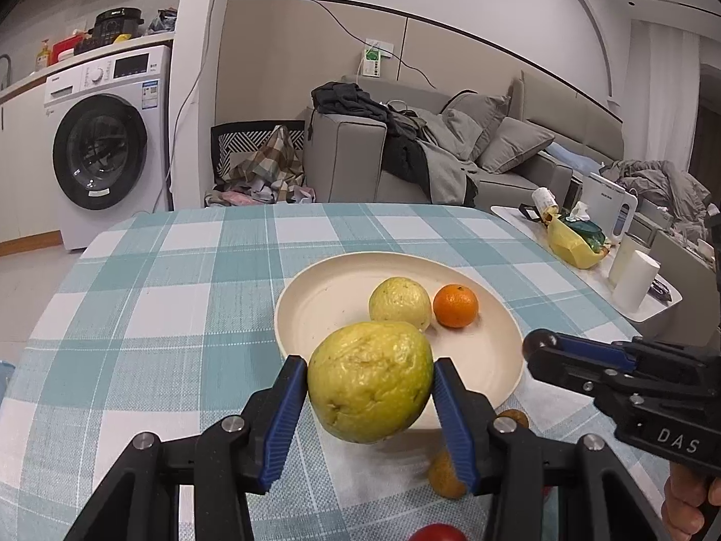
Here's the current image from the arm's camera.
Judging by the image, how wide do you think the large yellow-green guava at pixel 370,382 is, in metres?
0.044 metres.

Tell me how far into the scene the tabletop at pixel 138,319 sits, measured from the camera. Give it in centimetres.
21.7 centimetres.

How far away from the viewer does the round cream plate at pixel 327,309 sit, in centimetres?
26.3 centimetres.

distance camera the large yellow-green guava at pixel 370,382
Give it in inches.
3.9 inches.

